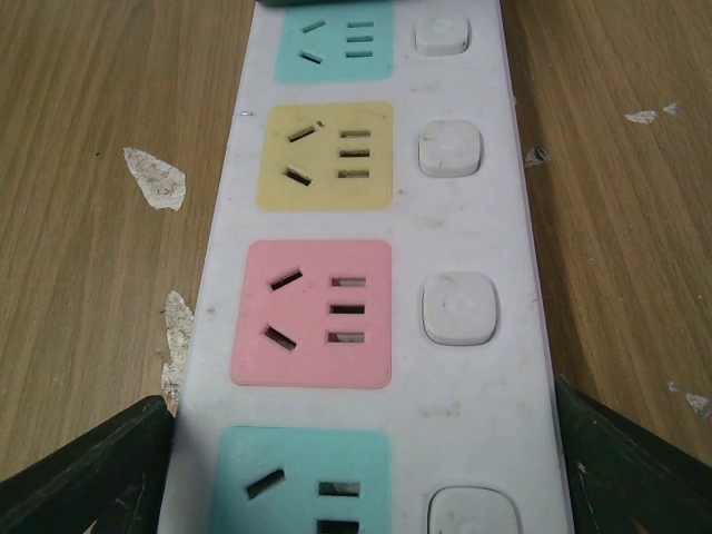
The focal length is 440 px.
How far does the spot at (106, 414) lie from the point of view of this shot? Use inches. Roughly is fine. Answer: Around 5 inches.
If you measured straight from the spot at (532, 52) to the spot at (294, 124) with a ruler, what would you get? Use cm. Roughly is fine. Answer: Close to 10 centimetres.
